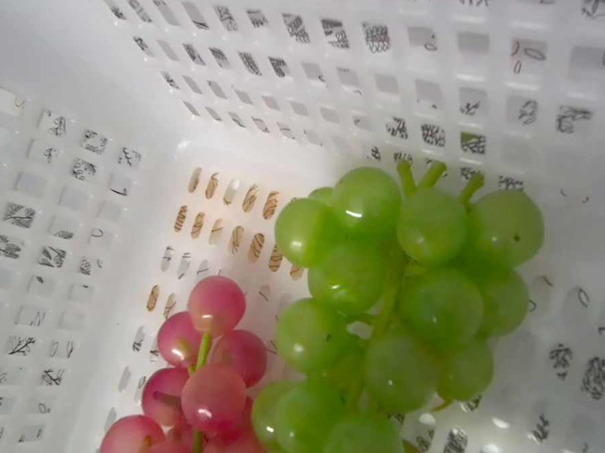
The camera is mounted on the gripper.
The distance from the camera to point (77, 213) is 6.8 inches.
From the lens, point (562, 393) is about 4.7 inches away.
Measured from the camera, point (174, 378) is 5.9 inches away.
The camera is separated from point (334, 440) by 4.0 inches.
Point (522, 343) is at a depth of 5.0 inches.
